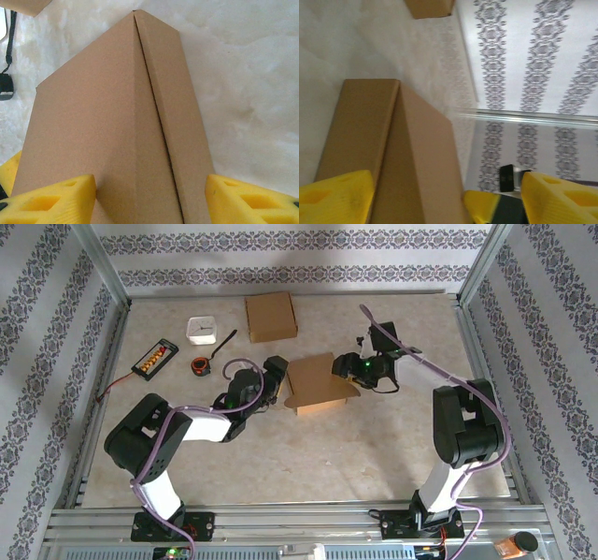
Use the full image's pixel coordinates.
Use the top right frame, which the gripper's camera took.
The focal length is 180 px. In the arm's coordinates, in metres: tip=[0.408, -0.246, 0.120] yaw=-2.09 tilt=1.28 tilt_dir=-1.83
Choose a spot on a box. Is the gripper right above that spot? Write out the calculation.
Box: pixel (392, 154)
Where the gripper would land: (303, 154)
Error right in the picture ≈ 0.021 m
Error up in the picture ≈ -0.001 m
Picture right, in the arm's axes = (cos(yaw), sin(yaw)) = (cos(-2.09), sin(-2.09)) = (-0.496, -0.868)
Picture up, in the arm's axes = (-sin(yaw), cos(yaw)) = (0.868, -0.496)
Move = error right * picture right + error up * picture up = 0.021 * (-0.496, -0.868) + (-0.001) * (0.868, -0.496) = (-0.011, -0.018) m
New position = tip + move = (0.408, -0.246) + (-0.011, -0.018) = (0.397, -0.264) m
Distance to move = sqrt((-0.011)^2 + (-0.018)^2) = 0.021 m
Lined up (within 0.02 m)? 0.021 >= 0.02, so no
